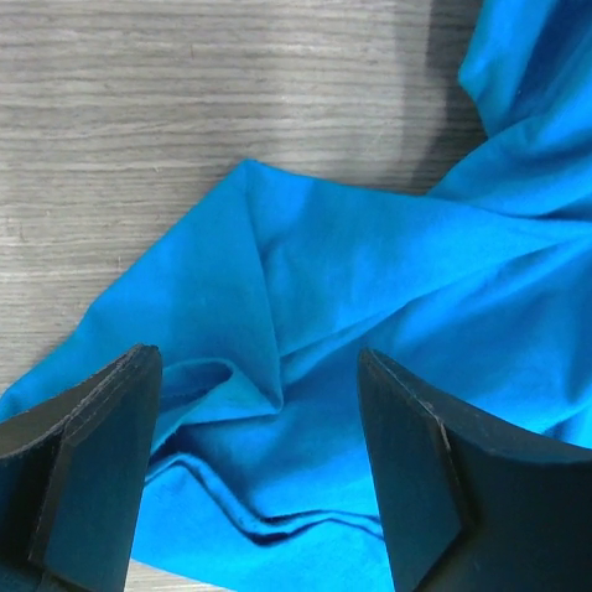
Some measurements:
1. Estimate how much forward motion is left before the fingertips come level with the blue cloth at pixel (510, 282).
2.5 cm.
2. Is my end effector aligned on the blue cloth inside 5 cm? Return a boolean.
False
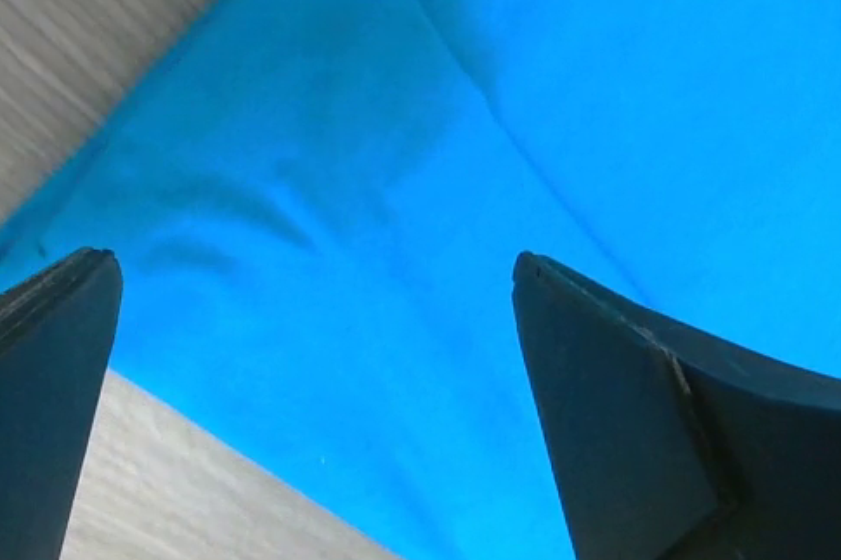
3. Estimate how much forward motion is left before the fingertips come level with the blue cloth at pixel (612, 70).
8.1 cm.
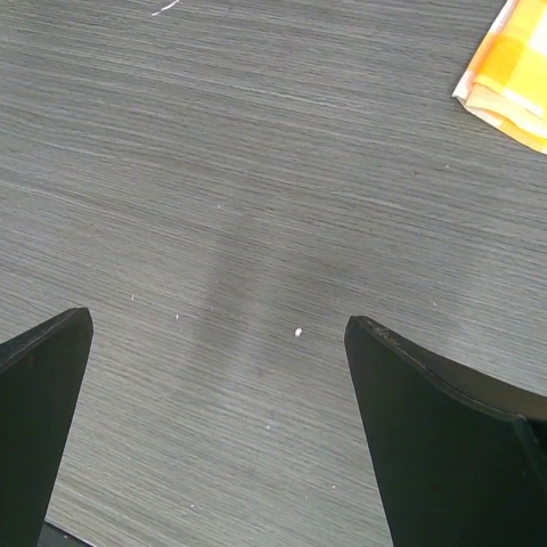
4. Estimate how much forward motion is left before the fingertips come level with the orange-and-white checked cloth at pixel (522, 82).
15.6 cm.
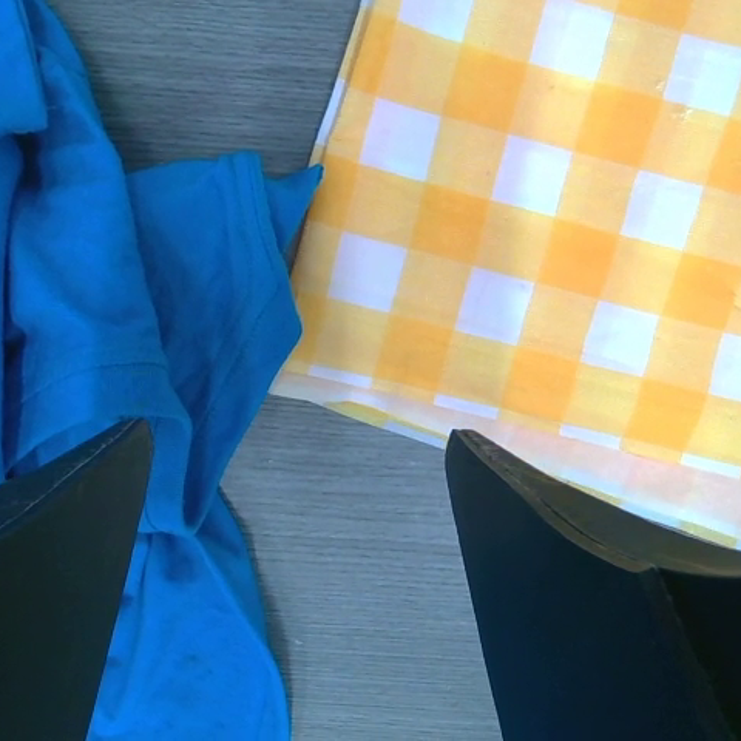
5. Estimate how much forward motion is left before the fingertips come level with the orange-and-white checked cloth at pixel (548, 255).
10.0 cm.
